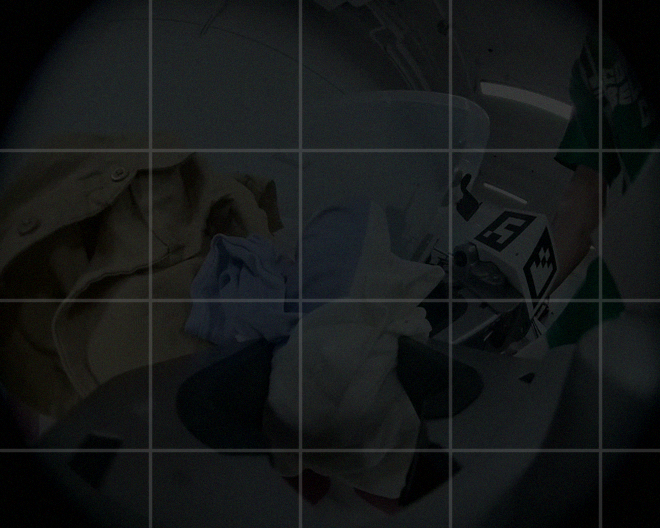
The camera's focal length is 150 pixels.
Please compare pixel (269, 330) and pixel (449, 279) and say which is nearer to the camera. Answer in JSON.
{"answer": "pixel (269, 330)"}

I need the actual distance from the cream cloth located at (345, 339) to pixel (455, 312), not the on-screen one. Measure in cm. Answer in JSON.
{"answer_cm": 11.1}

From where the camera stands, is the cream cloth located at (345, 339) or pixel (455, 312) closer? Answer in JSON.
{"answer": "cream cloth located at (345, 339)"}

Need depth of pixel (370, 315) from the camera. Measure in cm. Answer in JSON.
{"answer_cm": 7.9}

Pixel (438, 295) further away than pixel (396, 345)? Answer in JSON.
{"answer": true}

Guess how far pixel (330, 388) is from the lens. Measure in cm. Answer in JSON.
{"answer_cm": 6.4}

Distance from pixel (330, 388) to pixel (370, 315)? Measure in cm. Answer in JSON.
{"answer_cm": 4.2}

